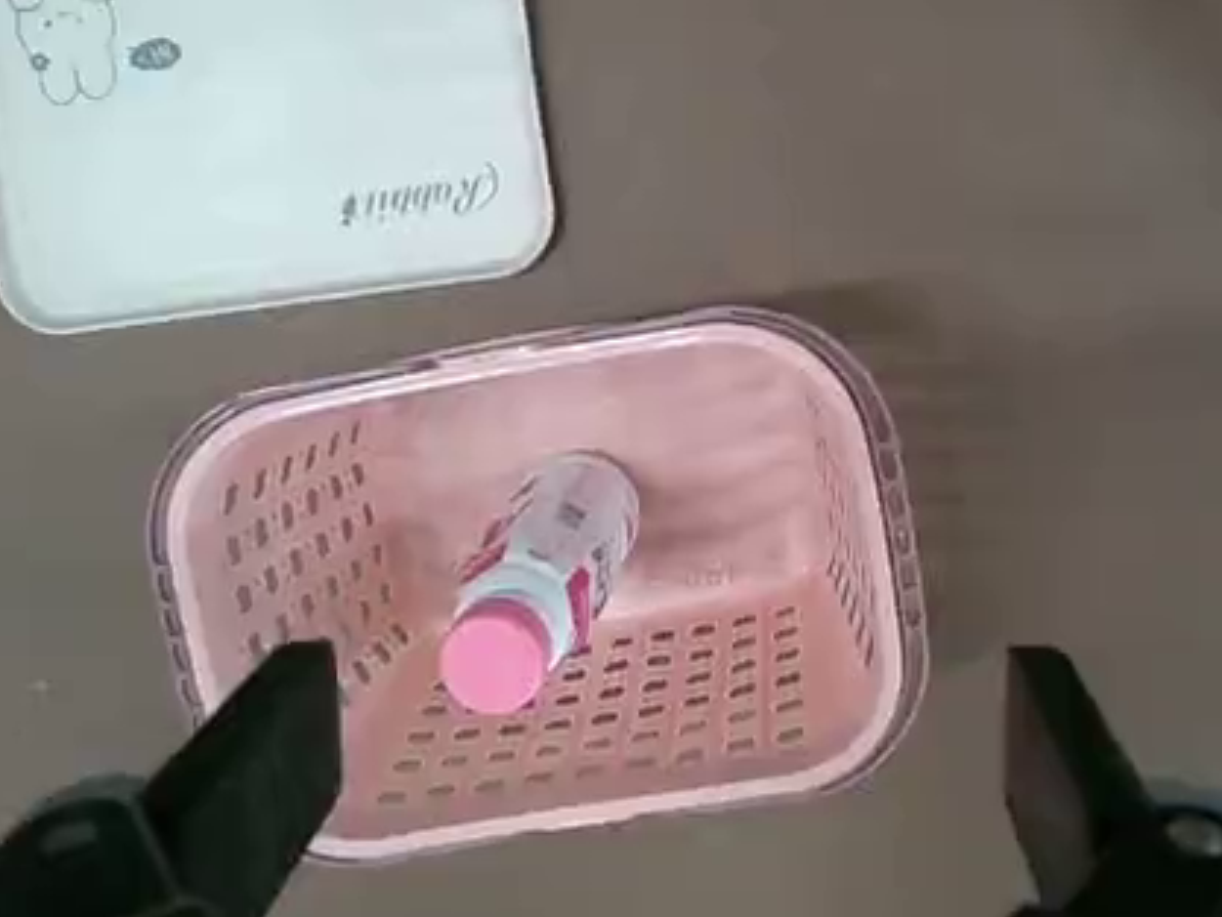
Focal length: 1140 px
Input: Roughly how long would you say the pink basket is, in cm? Answer in a sentence.
Output: It's 29.7cm long.
Input: I want to know how far the pink basket is from the camera. [cm] Answer in a sentence.
Output: That's 61.3cm.
Input: width check, the pink basket vs 10cm: is it wider
Output: Yes.
